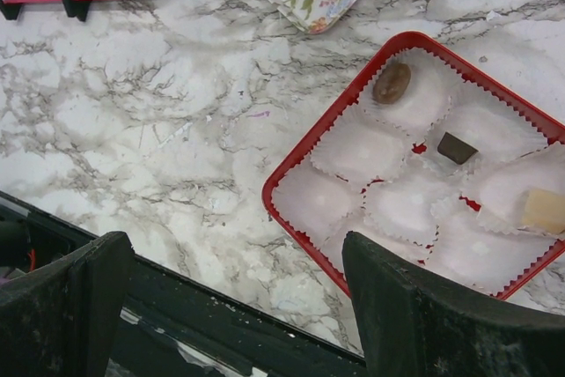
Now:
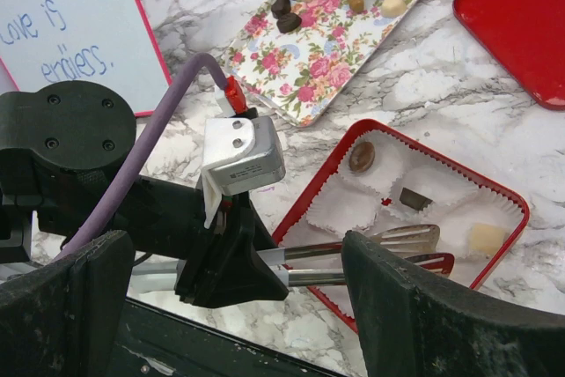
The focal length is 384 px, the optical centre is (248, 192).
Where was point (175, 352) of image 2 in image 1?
[141, 299]
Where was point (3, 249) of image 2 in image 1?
moved
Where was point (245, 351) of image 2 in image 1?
[222, 306]
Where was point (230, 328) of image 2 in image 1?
[205, 278]
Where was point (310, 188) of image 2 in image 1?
[321, 121]
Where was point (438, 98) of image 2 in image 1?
[508, 8]
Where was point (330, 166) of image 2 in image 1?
[349, 93]
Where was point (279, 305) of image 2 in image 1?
[266, 259]
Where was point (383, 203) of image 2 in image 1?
[414, 149]
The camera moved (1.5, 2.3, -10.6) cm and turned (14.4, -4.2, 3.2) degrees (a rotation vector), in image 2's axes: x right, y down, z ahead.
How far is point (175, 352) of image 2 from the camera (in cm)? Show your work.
In image 1: (141, 299)
Lens distortion: small
Without the rotation = (141, 299) rotated by (-14.4, 4.2, -3.2) degrees = (170, 416)
Parallax in y = 416 - 352 = 64 px
Pixels from centre = 416 - 192 = 224 px
Depth = (focal length × move down - pixels from centre × move ahead) / parallax = (384 × 2.3 - 224 × (-10.6)) / 64 = (883.2 - (-2374.4)) / 64 = 3257.6 / 64 = 50.9 cm
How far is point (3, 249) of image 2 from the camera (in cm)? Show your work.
In image 1: it moved, so can't triangulate
Depth ≈ 23.2 cm
